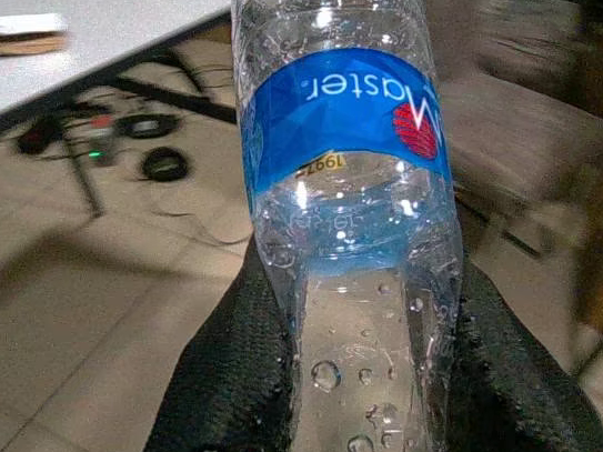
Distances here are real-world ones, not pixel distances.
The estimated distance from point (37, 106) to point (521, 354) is 41 cm.
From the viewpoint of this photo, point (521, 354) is 6 cm away.
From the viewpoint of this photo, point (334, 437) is 7 cm away.
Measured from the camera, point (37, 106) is 37 cm away.
